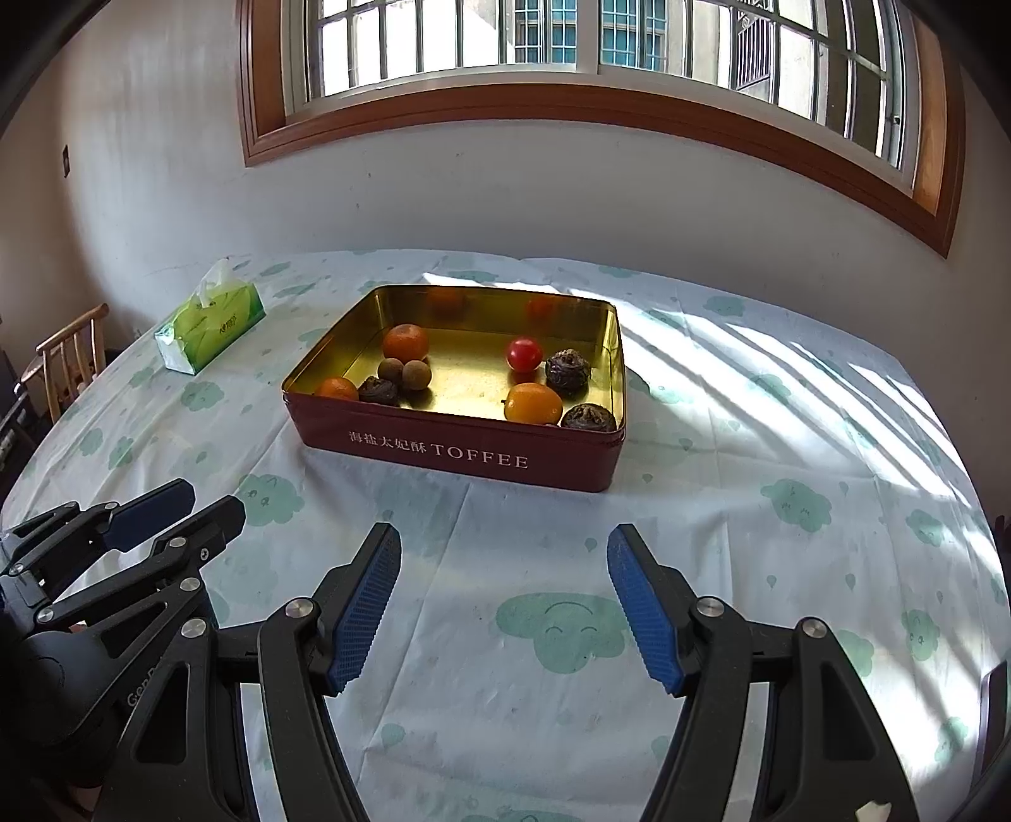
Prompt: From the cherry tomato at pixel (535, 403) to the dark wrinkled fruit at pixel (567, 369): what is the 3D move in camera-relative left/right, up/down and forward/back? I need it in cm.
Response: right by 2.9, then up by 3.0, then forward by 4.2

Prompt: Based on the image, is the dark wrinkled fruit at pixel (567, 369) more than 2 cm across? Answer yes or no.
Response: Yes.

